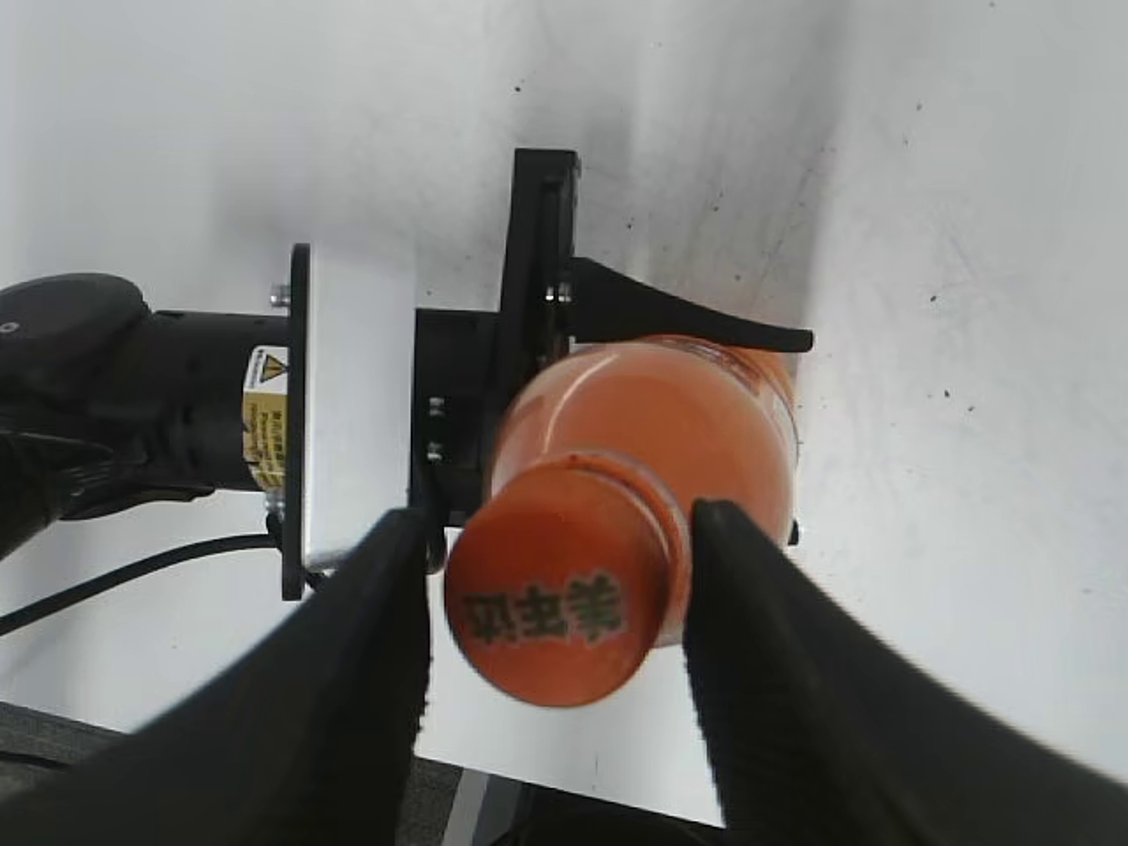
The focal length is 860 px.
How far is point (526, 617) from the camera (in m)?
0.107
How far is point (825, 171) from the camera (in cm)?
32.1
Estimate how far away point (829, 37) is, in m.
0.313
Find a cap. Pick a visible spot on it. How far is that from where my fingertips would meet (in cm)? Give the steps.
Where the fingertips would meet: at (560, 572), depth ≈ 12.1 cm
Cap: at (557, 571), depth ≈ 10.6 cm
Forward = object depth - fingertip depth = 10.6 - 12.1 = -1.5 cm
Right of the fingertips ≈ 0.0 cm
Down from the fingertips ≈ -0.3 cm
Distance = √(forward² + right² + down²) = √((-1.5)² + 0.0² + (-0.3)²) = 1.5 cm
